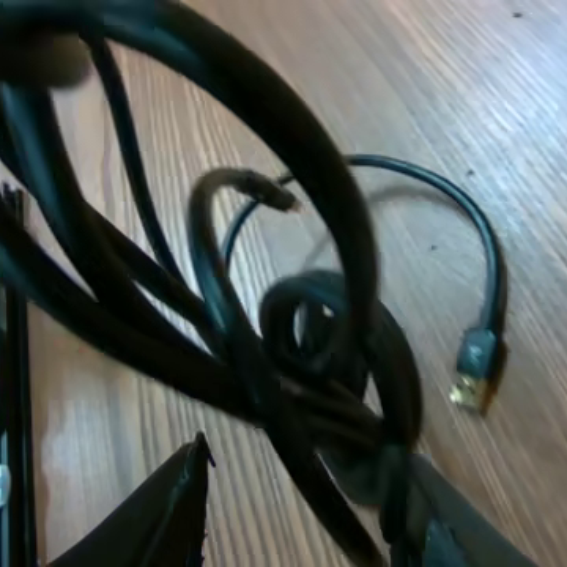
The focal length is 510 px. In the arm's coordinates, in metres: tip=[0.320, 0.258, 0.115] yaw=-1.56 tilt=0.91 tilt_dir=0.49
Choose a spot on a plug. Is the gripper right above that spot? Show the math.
Plug: at (482, 348)
Spot straight below the gripper: (470, 470)
Gap right in the picture: about 0.011 m
Gap up in the picture: about 0.047 m
Picture right, in the arm's axes = (cos(yaw), sin(yaw)) = (cos(-1.56), sin(-1.56)) = (0.011, -1.000)
Picture up, in the arm's axes = (-sin(yaw), cos(yaw)) = (1.000, 0.011)
Move = gap right * picture right + gap up * picture up = 0.011 * (0.011, -1.000) + 0.047 * (1.000, 0.011) = (0.047, -0.010) m
New position = tip + move = (0.320, 0.258) + (0.047, -0.010) = (0.367, 0.248) m
Length of the move = sqrt(0.047^2 + (-0.010)^2) = 0.048 m
Lined up (within 0.02 m)? 0.048 >= 0.02, so no
